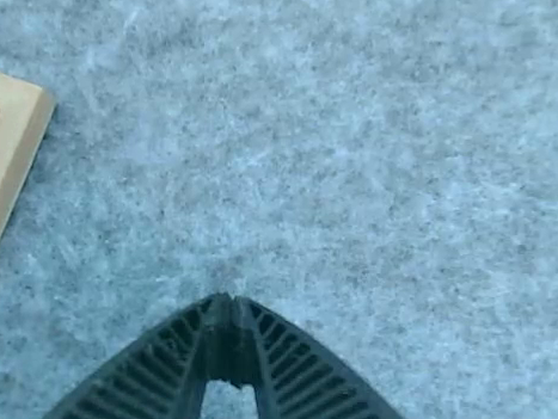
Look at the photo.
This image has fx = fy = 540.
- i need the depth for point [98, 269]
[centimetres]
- It's about 14 cm away.
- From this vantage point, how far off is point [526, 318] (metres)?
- It's roughly 0.13 m from the lens.
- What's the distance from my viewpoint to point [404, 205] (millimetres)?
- 140 mm, roughly.
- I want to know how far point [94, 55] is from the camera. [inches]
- 6 in from the camera.
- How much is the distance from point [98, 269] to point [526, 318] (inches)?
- Around 4 in, point to point.
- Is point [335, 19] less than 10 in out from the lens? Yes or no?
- yes
